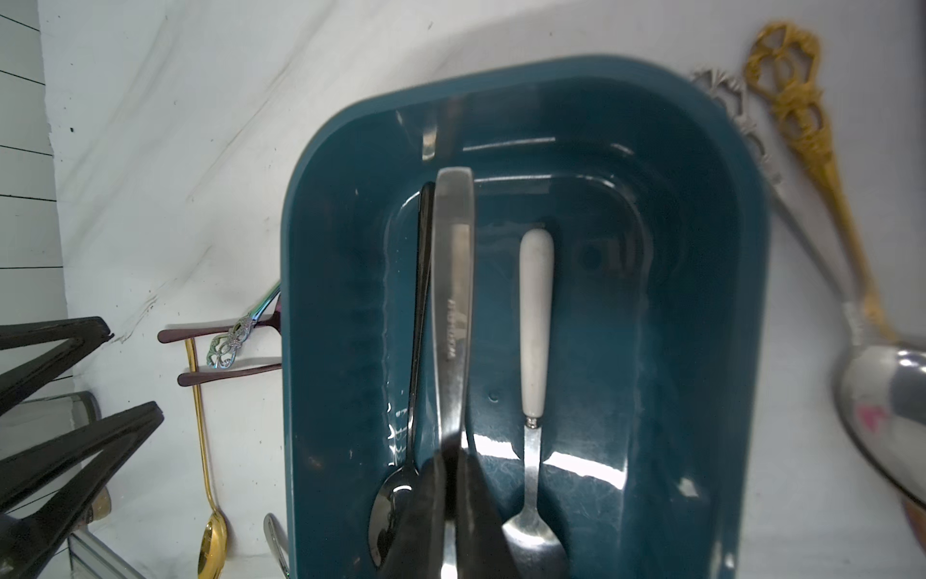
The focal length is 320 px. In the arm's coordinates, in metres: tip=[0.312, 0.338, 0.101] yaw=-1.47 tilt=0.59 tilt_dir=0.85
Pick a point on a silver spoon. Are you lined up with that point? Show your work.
Silver spoon: at (384, 535)
Going straight down, the gripper lands at: (517, 387)
Gap right in the picture ≈ 0.001 m
Gap up in the picture ≈ 0.006 m, ignoring height (the point only appears below the landing spot because of the viewpoint)
Picture right, in the arm's axes = (cos(yaw), sin(yaw)) = (cos(-1.47), sin(-1.47)) = (0.101, -0.995)
Picture up, in the arm's axes = (-sin(yaw), cos(yaw)) = (0.995, 0.101)
Move = gap right × picture right + gap up × picture up = 0.001 × (0.101, -0.995) + 0.006 × (0.995, 0.101) = (0.006, 0.000) m
Goal = tip + move = (0.312, 0.338) + (0.006, 0.000) = (0.318, 0.338) m
Distance to move = √(0.006² + 0.000²) = 0.006 m
Lined up (within 0.02 m)? 0.006 < 0.02, so yes
